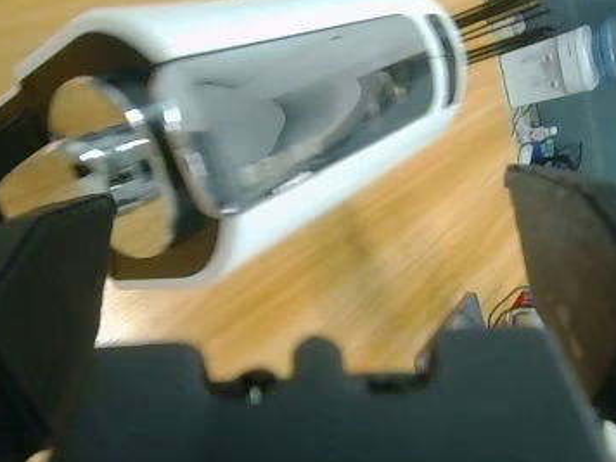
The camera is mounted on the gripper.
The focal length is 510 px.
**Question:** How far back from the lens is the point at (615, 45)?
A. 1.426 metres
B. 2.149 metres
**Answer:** B. 2.149 metres

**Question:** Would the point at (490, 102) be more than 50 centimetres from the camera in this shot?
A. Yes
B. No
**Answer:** A. Yes

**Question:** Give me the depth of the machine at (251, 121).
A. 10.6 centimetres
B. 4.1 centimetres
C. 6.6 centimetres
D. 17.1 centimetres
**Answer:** D. 17.1 centimetres

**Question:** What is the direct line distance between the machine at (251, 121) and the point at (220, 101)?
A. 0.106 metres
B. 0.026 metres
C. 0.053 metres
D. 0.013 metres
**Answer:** D. 0.013 metres

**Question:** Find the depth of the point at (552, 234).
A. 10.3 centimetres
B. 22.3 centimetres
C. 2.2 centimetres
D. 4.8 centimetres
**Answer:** A. 10.3 centimetres

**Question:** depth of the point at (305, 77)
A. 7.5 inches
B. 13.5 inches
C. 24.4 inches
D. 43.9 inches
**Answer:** A. 7.5 inches

